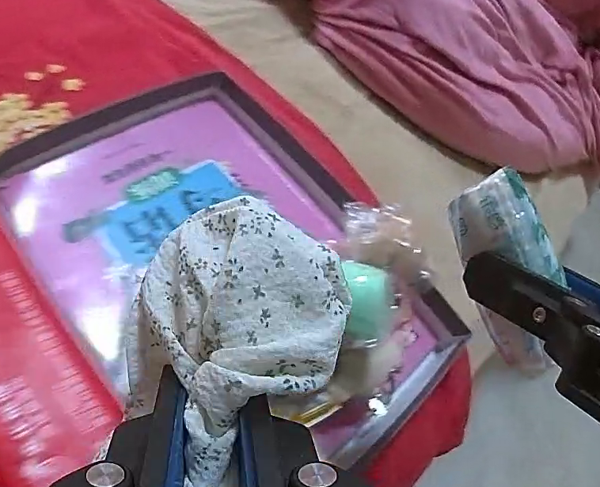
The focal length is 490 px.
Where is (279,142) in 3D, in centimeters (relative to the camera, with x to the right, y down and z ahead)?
(-1.6, -8.3, 40.0)

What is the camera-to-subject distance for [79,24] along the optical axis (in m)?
0.424

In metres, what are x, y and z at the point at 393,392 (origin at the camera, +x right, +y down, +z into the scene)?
(0.066, 0.101, 0.323)

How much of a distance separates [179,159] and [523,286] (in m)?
0.287

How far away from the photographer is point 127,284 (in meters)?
0.303

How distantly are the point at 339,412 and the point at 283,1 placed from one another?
0.509 meters

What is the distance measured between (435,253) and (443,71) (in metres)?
0.194

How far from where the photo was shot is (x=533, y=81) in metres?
0.551

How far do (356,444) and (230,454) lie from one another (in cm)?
22.4

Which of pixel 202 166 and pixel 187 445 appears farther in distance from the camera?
pixel 202 166

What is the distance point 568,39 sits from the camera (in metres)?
0.598

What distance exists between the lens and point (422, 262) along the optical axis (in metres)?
0.319

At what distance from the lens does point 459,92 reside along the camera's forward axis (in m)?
0.480

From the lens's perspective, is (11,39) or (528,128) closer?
(11,39)

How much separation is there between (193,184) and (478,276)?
0.247 meters

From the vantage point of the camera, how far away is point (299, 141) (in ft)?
1.269

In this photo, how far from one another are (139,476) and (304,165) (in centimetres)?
33.8

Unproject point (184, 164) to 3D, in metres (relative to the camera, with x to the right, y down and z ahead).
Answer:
(-0.089, -0.062, 0.370)

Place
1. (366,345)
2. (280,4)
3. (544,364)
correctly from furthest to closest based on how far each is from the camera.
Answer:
1. (280,4)
2. (366,345)
3. (544,364)

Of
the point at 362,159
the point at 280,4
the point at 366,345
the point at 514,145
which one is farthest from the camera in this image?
the point at 280,4

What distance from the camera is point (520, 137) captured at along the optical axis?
1.693 ft

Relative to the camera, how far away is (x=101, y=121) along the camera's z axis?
0.345m

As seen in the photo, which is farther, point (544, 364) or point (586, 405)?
point (544, 364)
